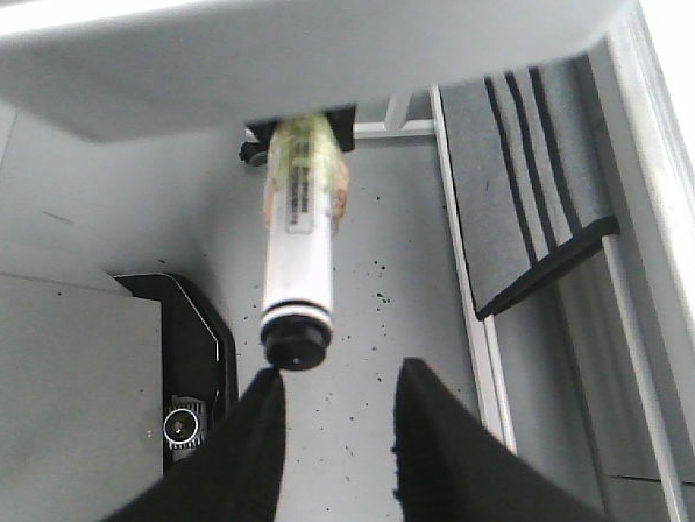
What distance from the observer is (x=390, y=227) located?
1098 millimetres

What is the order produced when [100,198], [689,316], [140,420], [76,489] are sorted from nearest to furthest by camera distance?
[689,316] → [76,489] → [140,420] → [100,198]

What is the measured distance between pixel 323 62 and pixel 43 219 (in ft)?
3.845

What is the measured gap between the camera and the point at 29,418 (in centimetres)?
58.1

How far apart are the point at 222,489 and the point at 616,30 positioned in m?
0.297

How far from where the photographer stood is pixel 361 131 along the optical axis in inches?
42.70

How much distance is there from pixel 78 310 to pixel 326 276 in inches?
26.63

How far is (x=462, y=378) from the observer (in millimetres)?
1006

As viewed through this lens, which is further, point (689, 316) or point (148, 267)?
point (148, 267)

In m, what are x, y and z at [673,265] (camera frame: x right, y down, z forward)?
(0.142, 0.002, 0.251)

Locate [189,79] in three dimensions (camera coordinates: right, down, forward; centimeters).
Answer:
(-2.3, -2.6, 8.2)

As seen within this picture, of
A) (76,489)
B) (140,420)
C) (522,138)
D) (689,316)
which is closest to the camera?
(689,316)

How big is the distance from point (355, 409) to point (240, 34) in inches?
37.74

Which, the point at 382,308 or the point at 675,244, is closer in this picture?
the point at 675,244

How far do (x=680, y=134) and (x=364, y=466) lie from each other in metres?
0.815

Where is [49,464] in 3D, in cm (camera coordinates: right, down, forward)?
(-30.8, 21.0, 59.7)

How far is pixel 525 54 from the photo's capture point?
8.4 centimetres

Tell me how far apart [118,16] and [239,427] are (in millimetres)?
59

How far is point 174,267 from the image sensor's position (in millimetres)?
1080

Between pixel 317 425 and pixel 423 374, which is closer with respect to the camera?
pixel 423 374

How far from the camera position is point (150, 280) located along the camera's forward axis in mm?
1009

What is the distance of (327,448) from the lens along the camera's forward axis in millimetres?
969

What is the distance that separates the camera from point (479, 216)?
596 millimetres
